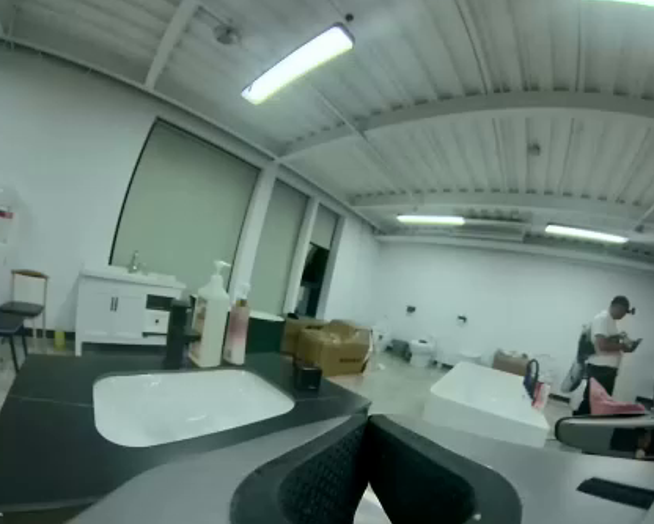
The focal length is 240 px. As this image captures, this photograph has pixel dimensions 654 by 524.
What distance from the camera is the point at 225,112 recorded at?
273.2cm

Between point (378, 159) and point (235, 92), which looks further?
point (378, 159)

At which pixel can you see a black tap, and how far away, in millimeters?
(178, 334), 589 millimeters

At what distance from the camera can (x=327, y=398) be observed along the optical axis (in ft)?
1.913

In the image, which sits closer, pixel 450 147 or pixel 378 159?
pixel 450 147

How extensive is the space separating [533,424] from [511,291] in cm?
366.9

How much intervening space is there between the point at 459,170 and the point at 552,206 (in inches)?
52.29

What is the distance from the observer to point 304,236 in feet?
13.591

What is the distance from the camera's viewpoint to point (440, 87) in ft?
5.694

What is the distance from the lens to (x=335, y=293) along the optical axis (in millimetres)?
4718

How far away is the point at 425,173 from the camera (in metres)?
3.168

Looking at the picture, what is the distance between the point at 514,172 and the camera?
235.0cm

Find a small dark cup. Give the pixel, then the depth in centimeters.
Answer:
(305, 375), 60.7 centimeters

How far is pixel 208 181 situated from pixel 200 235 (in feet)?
2.314

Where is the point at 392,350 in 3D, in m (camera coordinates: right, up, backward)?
(1.365, -1.858, -4.668)

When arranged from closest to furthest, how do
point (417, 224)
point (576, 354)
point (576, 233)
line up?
point (576, 233), point (576, 354), point (417, 224)

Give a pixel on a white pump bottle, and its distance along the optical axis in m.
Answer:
[216,315], 0.642 m

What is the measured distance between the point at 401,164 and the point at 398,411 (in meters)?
3.068

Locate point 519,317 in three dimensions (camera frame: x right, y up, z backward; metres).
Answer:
(3.482, -0.906, -3.412)

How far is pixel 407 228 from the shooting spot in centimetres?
518.2
